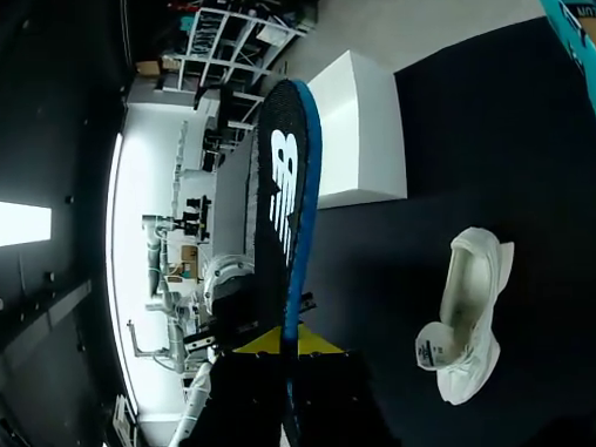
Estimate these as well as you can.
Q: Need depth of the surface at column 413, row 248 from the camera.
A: 0.45 metres.
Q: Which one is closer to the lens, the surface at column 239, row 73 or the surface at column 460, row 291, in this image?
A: The surface at column 460, row 291.
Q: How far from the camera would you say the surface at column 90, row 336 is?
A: 3.26 metres.
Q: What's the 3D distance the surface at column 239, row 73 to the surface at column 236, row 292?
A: 4.92 metres.
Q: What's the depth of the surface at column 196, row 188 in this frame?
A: 4.09 metres.
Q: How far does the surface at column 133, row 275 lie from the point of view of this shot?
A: 3.82 metres.
